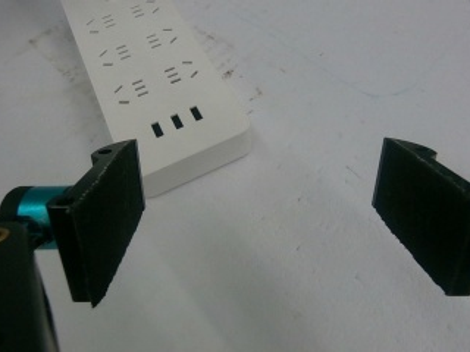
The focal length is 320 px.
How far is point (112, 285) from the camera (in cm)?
19.3
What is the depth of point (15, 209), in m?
0.081
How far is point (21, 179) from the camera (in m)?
0.230
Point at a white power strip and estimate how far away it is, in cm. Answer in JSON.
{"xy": [169, 106], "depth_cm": 21.8}
